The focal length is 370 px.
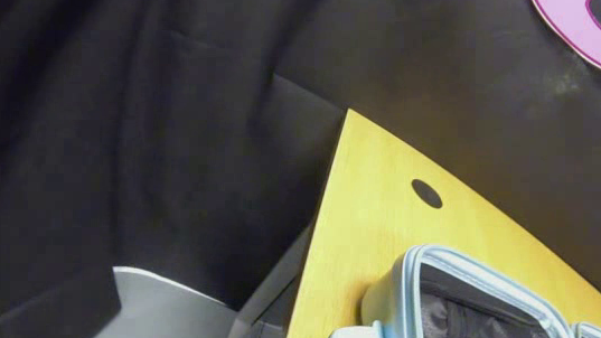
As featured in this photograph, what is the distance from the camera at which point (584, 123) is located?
0.48 m

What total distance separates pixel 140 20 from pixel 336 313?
515 mm

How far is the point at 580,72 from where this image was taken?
1.442ft

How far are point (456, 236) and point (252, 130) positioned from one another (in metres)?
0.38

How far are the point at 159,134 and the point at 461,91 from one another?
0.52m

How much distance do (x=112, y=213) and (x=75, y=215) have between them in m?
0.11

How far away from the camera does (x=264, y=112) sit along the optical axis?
59.8 cm

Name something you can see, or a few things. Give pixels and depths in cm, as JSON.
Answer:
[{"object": "pale blue suitcase", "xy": [400, 302], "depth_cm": 17.9}]

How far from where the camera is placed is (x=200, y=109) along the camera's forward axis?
1.949 ft

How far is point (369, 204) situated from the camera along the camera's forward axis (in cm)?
38.6

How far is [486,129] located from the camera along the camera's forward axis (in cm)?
54.7

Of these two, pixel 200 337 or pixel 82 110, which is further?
pixel 200 337

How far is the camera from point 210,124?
611 millimetres

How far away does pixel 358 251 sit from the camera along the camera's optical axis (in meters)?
0.31

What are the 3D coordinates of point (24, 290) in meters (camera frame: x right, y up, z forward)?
(-0.482, -0.195, 0.446)

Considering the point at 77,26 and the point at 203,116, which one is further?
the point at 203,116

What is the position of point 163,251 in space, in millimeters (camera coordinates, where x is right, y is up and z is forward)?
(-344, -217, 825)

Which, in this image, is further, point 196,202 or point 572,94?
point 196,202
